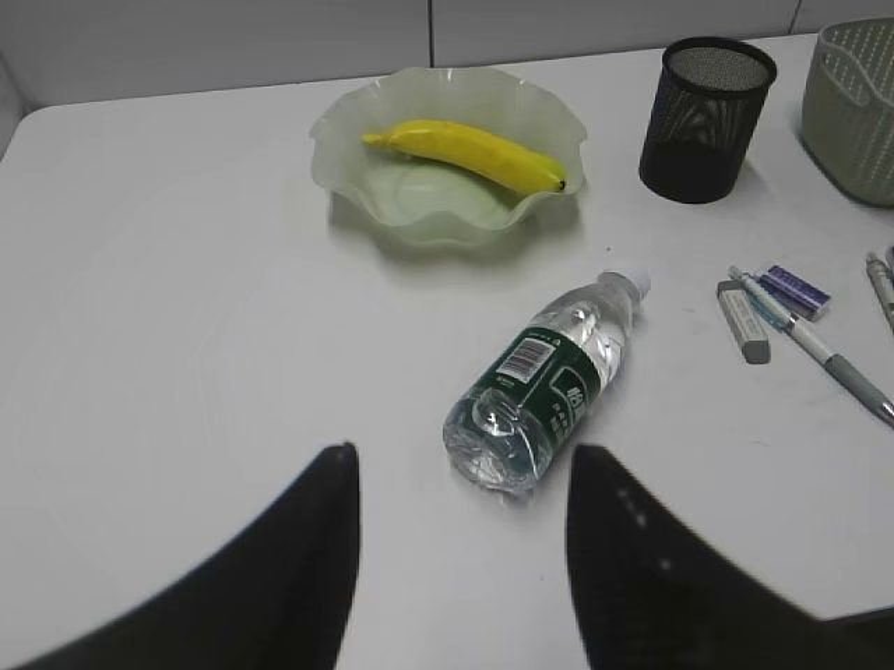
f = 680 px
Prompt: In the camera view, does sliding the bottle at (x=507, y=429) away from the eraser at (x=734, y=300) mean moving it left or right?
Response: Left

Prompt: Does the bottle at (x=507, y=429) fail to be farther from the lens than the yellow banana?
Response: Yes

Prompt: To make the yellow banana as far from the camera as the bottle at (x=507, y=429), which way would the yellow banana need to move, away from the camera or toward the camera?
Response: Toward the camera

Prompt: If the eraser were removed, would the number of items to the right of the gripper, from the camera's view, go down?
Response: Yes

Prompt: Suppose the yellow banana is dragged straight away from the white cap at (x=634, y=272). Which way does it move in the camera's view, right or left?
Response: Left

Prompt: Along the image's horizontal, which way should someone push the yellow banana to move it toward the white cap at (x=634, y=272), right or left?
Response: Right

